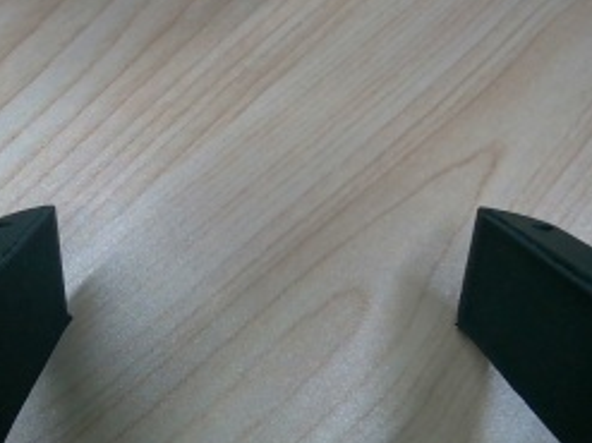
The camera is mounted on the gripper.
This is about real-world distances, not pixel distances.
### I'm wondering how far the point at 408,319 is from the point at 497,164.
4.5 cm

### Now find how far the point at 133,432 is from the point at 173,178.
5.4 cm

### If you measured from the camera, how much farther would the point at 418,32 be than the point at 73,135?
2.7 cm

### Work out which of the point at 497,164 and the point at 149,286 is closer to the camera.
the point at 149,286

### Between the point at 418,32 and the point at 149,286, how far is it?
9.7 cm

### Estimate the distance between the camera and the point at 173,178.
11.4 cm

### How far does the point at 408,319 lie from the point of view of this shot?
10.7 cm

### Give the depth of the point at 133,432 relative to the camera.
9.0 cm

